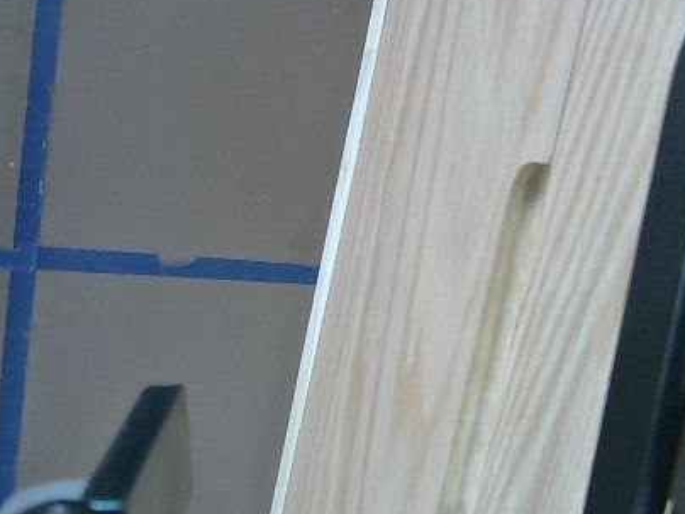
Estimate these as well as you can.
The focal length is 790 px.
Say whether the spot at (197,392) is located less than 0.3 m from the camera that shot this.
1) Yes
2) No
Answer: 2
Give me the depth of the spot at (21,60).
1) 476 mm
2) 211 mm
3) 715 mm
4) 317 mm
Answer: 4
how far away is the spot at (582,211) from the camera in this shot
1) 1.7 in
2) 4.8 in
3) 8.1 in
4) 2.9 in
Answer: 3
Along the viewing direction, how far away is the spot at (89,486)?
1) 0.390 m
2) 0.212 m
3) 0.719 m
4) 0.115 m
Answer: 4
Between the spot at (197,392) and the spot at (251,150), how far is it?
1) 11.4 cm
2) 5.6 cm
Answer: 1
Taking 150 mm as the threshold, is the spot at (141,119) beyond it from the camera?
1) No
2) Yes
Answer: 2
